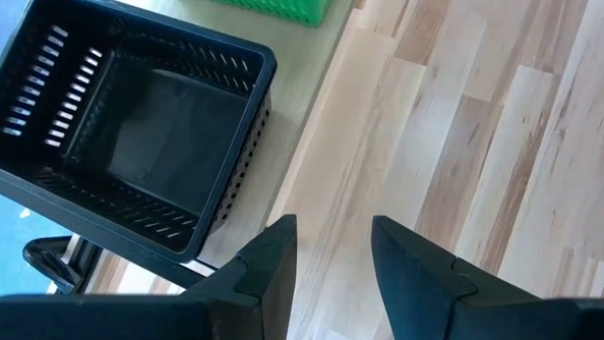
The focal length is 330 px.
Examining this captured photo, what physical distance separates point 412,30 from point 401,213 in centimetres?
20.4

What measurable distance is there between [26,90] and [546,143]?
43.2 cm

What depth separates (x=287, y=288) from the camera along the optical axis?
0.271ft

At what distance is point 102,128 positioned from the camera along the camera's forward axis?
23.7 cm

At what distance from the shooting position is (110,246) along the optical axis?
0.598ft

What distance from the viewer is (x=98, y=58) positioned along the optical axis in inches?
9.27

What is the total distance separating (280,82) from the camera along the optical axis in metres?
0.223

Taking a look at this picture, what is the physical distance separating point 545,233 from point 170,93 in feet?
1.169

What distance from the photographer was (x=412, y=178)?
0.340m

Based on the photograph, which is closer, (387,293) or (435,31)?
(387,293)

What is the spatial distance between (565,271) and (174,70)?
384 mm

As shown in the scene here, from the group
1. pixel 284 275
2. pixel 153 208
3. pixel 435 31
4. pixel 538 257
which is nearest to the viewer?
pixel 284 275

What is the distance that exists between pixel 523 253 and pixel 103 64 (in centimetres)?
39.6

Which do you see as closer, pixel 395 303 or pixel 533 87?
pixel 395 303

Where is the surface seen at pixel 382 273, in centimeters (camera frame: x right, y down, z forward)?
(2.3, 2.9, 9.3)

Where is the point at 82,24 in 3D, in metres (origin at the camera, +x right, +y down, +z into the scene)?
(-0.143, -0.095, 0.219)

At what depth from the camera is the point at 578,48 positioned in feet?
1.086

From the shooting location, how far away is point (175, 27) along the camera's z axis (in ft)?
0.584

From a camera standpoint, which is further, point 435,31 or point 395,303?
point 435,31

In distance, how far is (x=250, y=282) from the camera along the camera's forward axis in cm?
6.3

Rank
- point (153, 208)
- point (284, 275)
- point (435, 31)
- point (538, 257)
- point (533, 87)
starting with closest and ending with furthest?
point (284, 275), point (153, 208), point (538, 257), point (533, 87), point (435, 31)

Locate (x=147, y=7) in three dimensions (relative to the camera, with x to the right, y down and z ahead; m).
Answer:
(-0.117, -0.124, 0.253)

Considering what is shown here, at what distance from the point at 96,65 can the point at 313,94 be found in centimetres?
15.6
